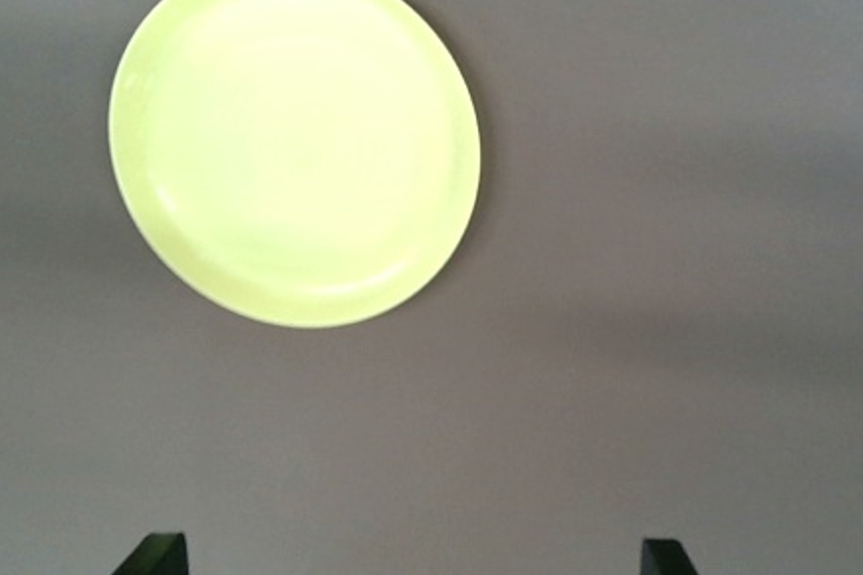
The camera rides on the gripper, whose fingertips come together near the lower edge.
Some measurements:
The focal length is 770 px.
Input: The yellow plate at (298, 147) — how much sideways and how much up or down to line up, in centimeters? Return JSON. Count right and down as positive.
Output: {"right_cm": -7.7, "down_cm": -10.0}
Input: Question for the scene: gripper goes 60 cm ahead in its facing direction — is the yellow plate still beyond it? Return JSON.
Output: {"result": false}
